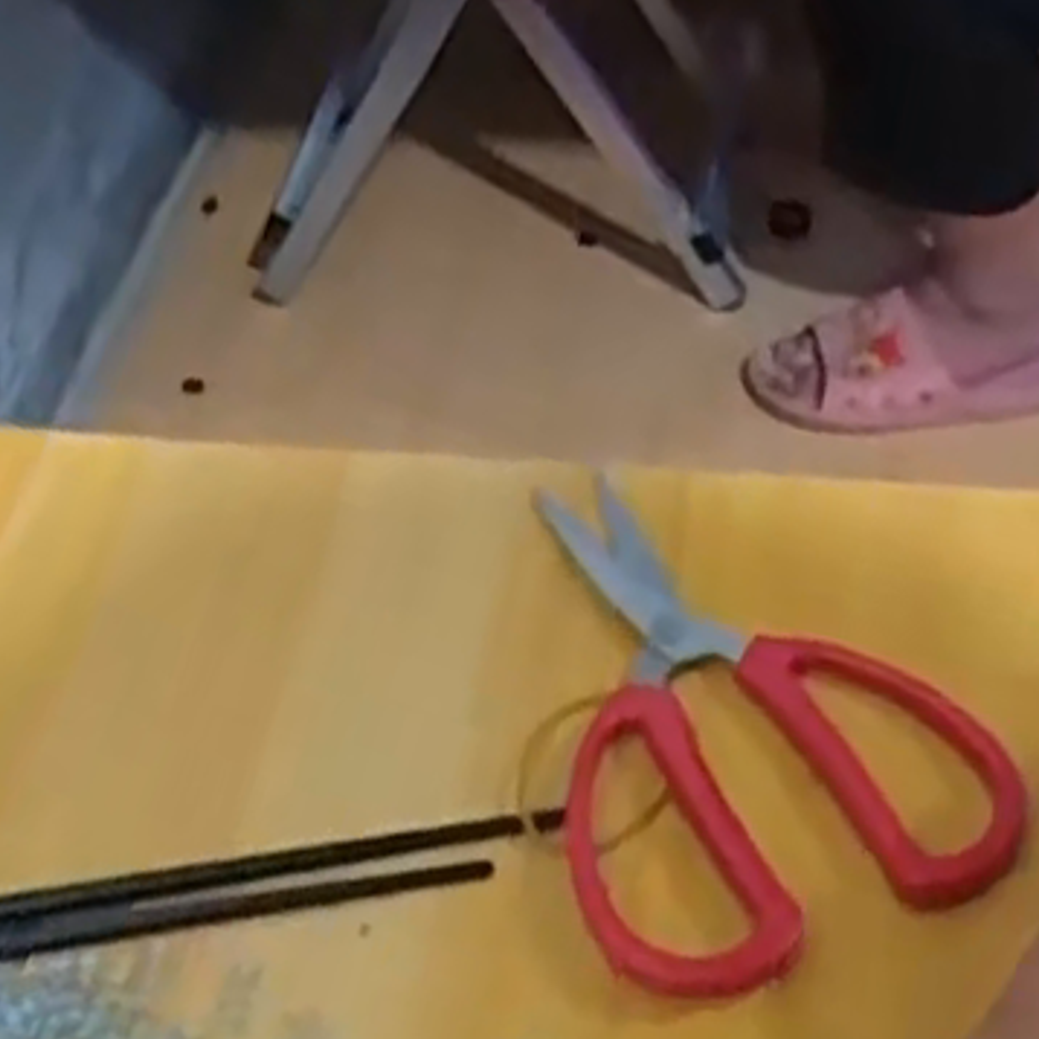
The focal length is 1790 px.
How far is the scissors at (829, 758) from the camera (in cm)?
45.3
